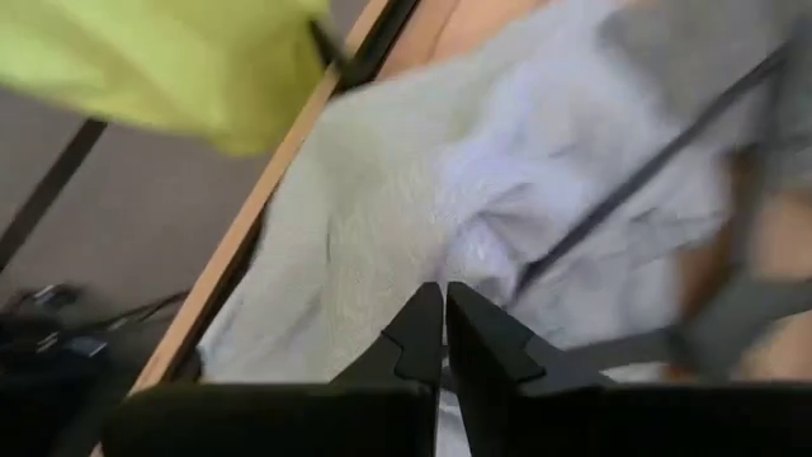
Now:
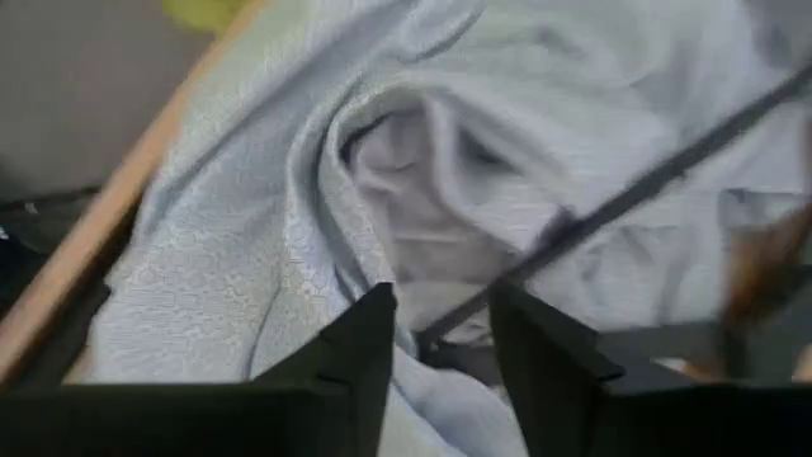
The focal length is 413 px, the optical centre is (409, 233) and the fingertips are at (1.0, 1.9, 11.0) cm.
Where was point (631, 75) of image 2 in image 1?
[553, 154]
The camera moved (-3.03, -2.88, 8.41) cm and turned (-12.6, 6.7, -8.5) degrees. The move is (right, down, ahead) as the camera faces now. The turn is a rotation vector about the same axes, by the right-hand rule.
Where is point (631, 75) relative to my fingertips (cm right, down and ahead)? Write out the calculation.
Match in image 1: (553, 154)
Lens distortion: small
Without the rotation = (553, 154) rotated by (12.6, -6.7, 8.5) degrees = (525, 79)
Shift in x = 525 - 631 = -106 px
Pixels from centre = 525 - 409 = 116 px
Depth = (focal length × move right - pixels from centre × move ahead) / shift = (413 × (-3.03) - 116 × 8.41) / (-106) = (-1251.39 - 975.56) / (-106) = -2226.95 / (-106) = 21.0 cm
Right of the camera = (x - centre x) × depth / focal length = (631 - 409) × 21.0 / 413 = 11.3 cm
Down from the camera = (y - centre y) × depth / focal length = (75 - 233) × 21.0 / 413 = -8.0 cm
From the fingertips = (right, down, depth) - fingertips = (11.3, -8.0, 21.0) - (1.0, 1.9, 11.0) = (10.3, -9.9, 10.0) cm
Between the fingers? no
